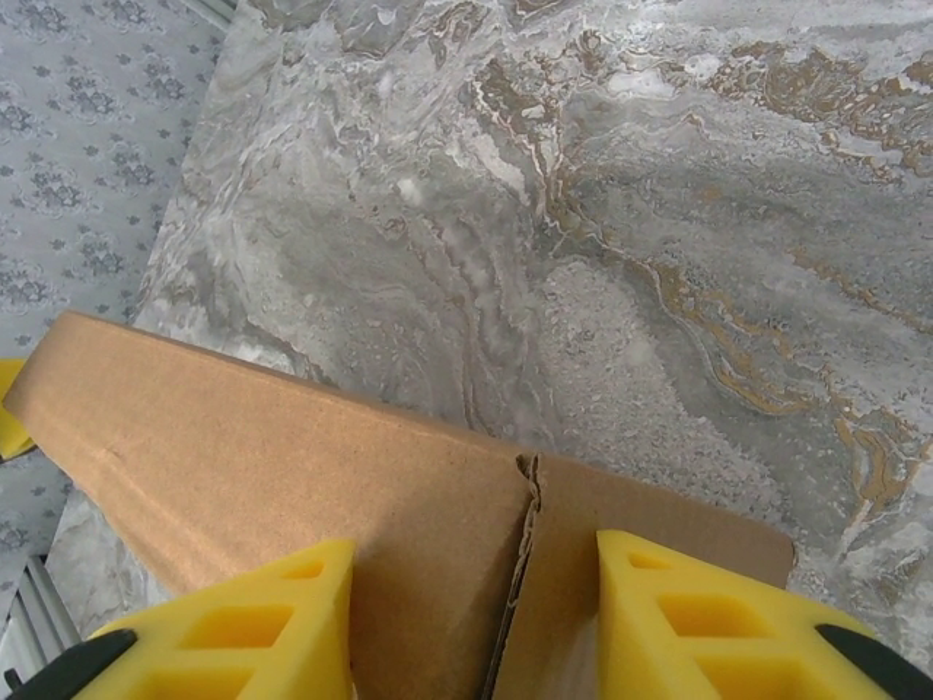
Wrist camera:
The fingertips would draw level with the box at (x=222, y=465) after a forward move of 4 cm.
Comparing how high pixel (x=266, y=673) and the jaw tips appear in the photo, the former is lower.
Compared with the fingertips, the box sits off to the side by 6 cm to the left.
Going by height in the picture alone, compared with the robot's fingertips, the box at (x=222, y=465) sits higher.
